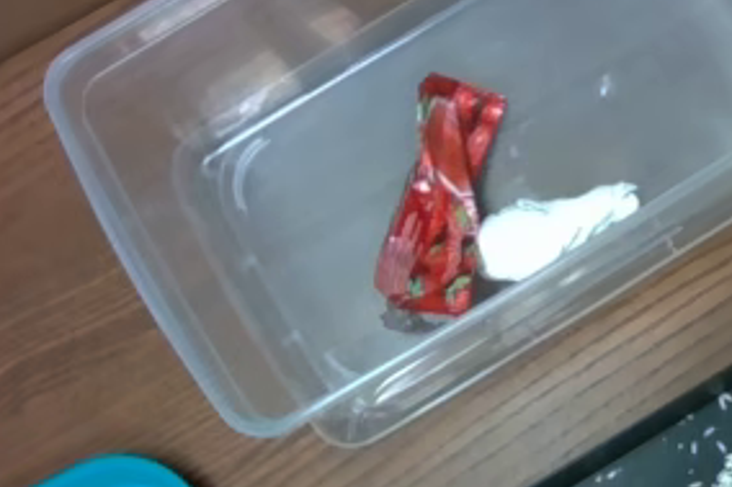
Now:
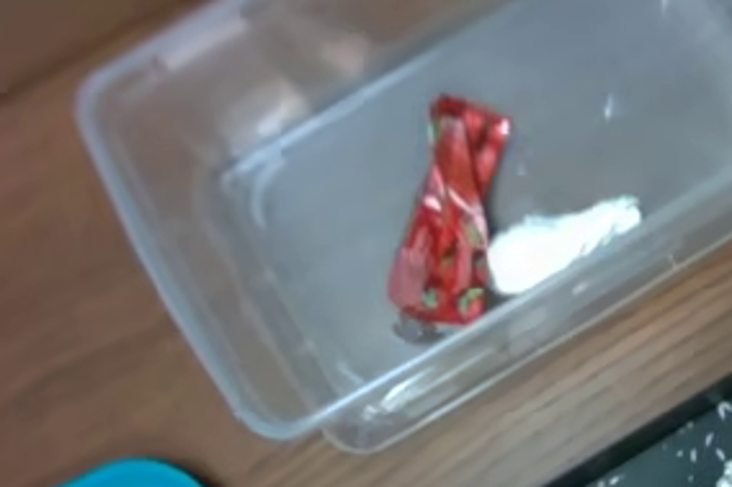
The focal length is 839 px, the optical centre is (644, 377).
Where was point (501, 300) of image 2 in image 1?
[493, 288]
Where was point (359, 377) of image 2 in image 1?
[347, 370]
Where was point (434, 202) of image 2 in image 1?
[423, 186]
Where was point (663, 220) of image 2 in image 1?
[662, 206]
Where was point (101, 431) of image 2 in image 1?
[80, 424]
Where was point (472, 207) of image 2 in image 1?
[463, 191]
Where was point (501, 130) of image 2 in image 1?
[494, 109]
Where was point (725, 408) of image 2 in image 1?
[726, 399]
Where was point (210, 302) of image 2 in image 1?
[188, 293]
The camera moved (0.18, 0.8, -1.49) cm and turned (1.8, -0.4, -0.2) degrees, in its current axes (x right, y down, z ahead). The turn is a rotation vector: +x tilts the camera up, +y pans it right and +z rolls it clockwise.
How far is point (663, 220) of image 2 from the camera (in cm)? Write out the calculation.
Same point in image 1: (662, 206)
Lens distortion: small
Without the rotation = (662, 206) rotated by (-1.8, 0.4, 0.2) degrees = (668, 233)
Parallax in y = 233 − 220 = 13 px
Pixels from centre = 233 − 377 = -144 px
Depth = (focal length × move down − pixels from centre × move ahead) / parallax = (839 × 0.8 − (-144) × (-1.49)) / 13 = (671.2 − 214.56) / 13 = 456.64 / 13 = 35.1 cm
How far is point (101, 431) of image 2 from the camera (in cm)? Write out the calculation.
Same point in image 1: (80, 424)
Lens distortion: small
Without the rotation = (80, 424) rotated by (-1.8, 0.4, 0.2) degrees = (87, 448)
Parallax in y = 448 − 431 = 17 px
Pixels from centre = 448 − 377 = 71 px
Depth = (focal length × move down − pixels from centre × move ahead) / parallax = (839 × 0.8 − 71 × (-1.49)) / 17 = (671.2 − (-105.79)) / 17 = 776.99 / 17 = 45.7 cm
